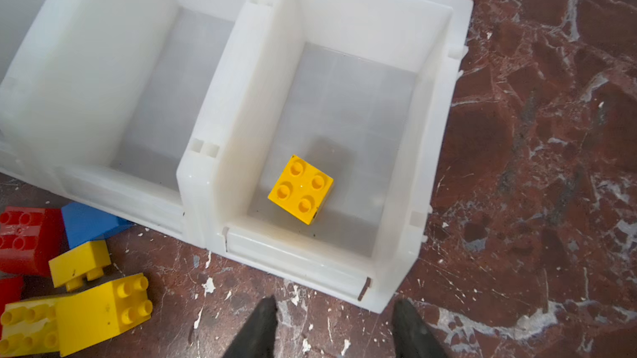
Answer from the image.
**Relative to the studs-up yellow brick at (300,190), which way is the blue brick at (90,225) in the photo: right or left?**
Left

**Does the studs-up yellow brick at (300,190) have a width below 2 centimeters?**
No

